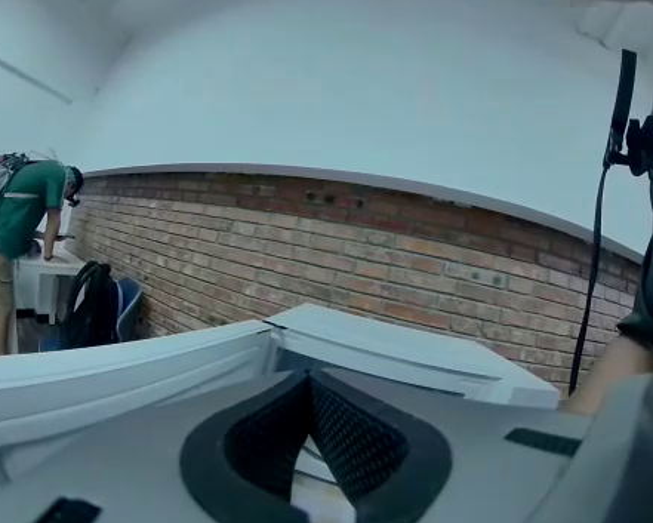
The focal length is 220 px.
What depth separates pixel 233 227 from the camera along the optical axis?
2.986 feet

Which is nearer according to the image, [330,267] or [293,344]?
[293,344]

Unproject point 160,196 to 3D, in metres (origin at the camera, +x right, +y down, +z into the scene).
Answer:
(-0.913, -0.373, 1.021)

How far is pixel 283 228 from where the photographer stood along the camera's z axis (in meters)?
0.868

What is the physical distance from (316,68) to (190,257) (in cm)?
100.9

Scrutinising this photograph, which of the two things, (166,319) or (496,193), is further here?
(166,319)

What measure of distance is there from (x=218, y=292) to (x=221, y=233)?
0.264 metres

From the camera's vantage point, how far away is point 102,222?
1.123 meters

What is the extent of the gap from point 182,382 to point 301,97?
97.2 centimetres

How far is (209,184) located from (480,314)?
1.264 m

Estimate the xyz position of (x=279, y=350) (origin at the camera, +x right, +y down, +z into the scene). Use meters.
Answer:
(-0.070, 0.135, 0.318)

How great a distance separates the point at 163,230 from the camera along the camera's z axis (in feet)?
3.240

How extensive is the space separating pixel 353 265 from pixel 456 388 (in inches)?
22.32

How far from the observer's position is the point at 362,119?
713 millimetres

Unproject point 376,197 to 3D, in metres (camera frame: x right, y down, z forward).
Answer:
(0.190, -0.238, 0.820)

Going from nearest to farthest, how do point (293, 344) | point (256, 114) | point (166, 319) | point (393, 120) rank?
point (293, 344)
point (393, 120)
point (256, 114)
point (166, 319)

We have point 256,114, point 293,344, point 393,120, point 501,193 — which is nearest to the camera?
point 293,344

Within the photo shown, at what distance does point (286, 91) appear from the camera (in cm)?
78.0

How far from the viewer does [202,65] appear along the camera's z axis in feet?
2.992

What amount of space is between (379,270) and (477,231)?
387 mm

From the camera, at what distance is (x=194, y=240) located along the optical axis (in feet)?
3.086

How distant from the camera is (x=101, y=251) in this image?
43.03 inches
